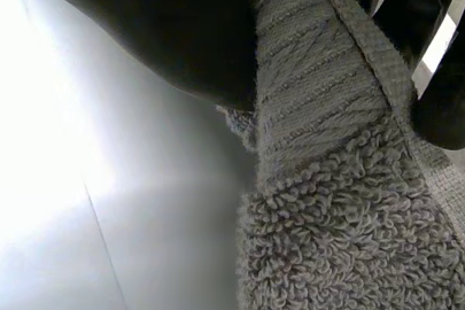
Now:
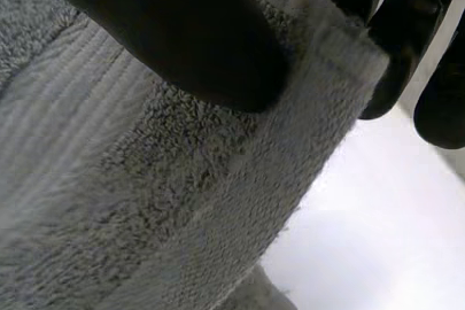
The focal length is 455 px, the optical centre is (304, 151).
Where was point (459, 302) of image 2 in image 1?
out of view
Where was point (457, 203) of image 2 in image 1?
out of view
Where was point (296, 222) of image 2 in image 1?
hidden
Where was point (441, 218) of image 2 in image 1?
out of view
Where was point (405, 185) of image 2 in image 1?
out of view
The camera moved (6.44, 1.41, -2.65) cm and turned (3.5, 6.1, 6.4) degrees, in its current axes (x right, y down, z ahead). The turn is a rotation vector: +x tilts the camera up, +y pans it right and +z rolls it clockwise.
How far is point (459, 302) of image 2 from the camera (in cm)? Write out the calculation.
Match in image 1: out of view, so can't triangulate
Depth ≈ 44.9 cm
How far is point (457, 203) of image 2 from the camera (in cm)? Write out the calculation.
Match in image 1: out of view, so can't triangulate
Depth ≈ 56.0 cm
